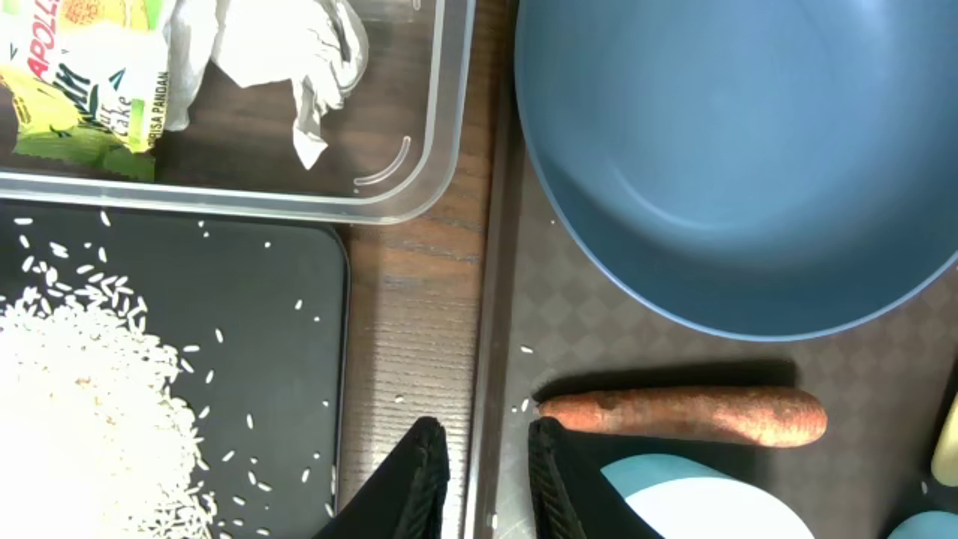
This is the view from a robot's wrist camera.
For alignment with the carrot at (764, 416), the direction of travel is right.
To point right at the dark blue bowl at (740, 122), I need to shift 11.9 centimeters right and 3.5 centimeters up.
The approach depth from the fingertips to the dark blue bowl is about 16.0 centimeters.
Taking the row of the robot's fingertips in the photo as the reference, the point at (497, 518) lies below it.
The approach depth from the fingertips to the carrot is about 9.0 centimeters.
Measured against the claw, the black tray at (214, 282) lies left.
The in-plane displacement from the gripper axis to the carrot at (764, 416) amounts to 12.3 centimeters right and 7.8 centimeters down.
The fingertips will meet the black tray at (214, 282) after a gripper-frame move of 11.5 centimeters left, 2.4 centimeters down and 11.4 centimeters forward.
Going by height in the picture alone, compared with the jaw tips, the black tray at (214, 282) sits higher.
